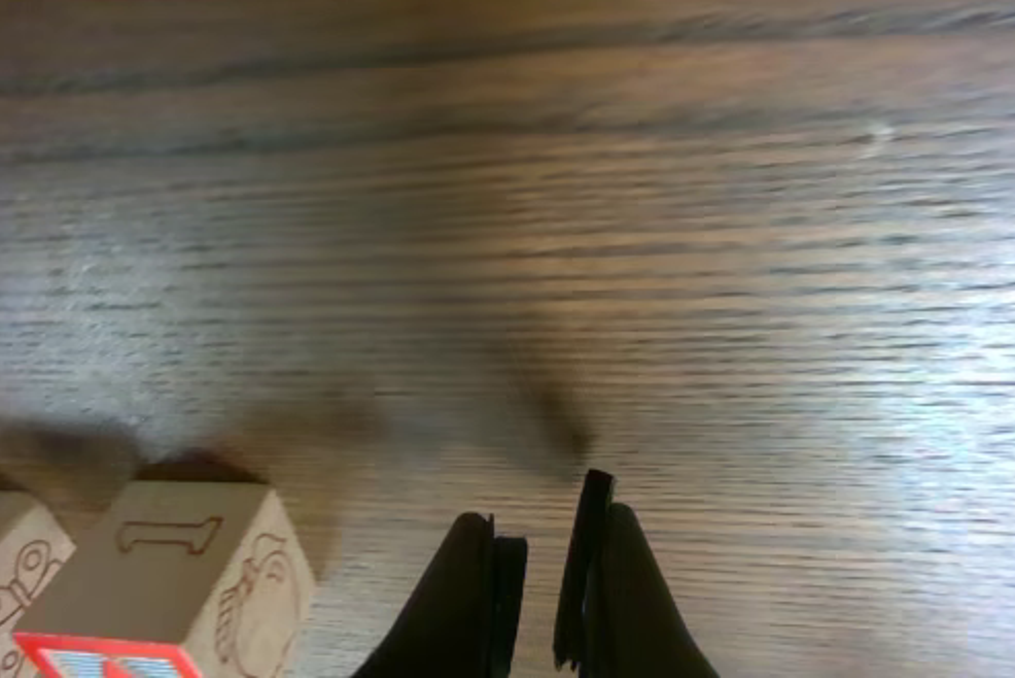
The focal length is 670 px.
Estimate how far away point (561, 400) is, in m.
0.098
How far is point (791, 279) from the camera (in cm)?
8.3
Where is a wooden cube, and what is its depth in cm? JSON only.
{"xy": [180, 594], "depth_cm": 10.0}
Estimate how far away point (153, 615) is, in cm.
9.8
